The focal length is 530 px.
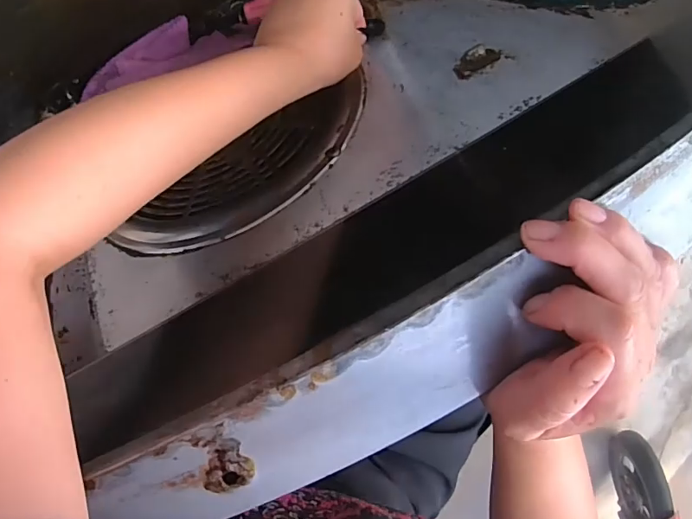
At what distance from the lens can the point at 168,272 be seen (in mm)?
324

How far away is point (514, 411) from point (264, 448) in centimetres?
9.9

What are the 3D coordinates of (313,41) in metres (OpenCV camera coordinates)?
(-0.013, -0.129, 0.299)

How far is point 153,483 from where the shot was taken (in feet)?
0.623

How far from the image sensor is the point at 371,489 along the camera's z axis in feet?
1.592

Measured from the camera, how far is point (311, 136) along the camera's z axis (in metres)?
0.354

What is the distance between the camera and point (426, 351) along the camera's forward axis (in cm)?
19.6

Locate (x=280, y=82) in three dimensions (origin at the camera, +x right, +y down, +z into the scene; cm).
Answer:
(-3.3, -9.9, 28.6)

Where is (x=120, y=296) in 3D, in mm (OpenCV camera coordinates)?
(-145, 24, 322)

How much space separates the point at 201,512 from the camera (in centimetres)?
20.3

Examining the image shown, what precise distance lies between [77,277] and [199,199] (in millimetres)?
103

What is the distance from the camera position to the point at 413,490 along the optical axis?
1.718 ft

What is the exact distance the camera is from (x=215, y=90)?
0.253 meters

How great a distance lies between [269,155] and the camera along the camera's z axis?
0.354 meters

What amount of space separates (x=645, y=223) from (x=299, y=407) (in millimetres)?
164

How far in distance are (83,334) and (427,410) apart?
21.8cm
